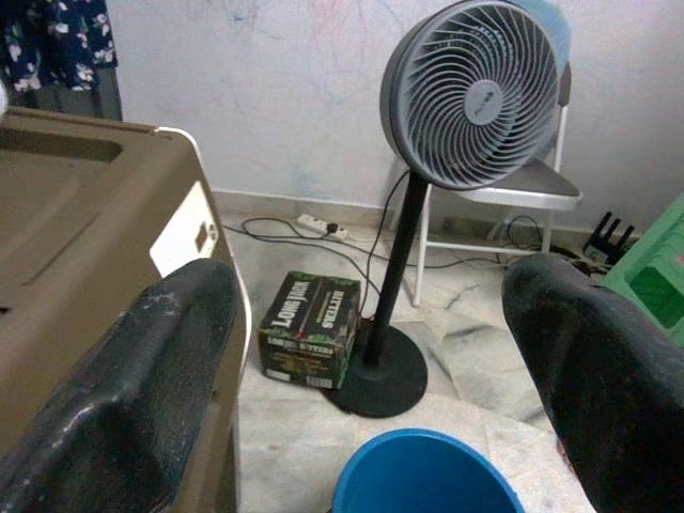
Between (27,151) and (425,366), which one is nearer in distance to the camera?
(27,151)

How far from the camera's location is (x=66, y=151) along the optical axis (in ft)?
0.96

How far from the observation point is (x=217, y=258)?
343 millimetres

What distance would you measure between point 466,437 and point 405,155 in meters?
0.65

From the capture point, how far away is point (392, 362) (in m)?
1.05

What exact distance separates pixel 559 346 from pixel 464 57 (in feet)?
1.94

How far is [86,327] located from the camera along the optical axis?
18.9cm

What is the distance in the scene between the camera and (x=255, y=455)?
0.85m

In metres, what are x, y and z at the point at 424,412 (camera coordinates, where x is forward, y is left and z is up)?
(0.978, -0.179, -0.349)

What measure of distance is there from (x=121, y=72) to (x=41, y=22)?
52.1cm

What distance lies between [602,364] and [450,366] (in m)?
1.09

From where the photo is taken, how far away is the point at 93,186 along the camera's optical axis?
0.823 feet

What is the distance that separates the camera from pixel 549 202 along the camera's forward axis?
44.04 inches

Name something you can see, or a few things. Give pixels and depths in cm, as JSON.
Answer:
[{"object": "green box", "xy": [309, 326], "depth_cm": 92.8}]

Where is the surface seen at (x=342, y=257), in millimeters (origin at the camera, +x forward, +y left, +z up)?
(1375, 8, -1)

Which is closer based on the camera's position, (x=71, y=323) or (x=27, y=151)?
(x=71, y=323)

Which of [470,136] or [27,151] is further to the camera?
[470,136]

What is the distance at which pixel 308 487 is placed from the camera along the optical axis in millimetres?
818
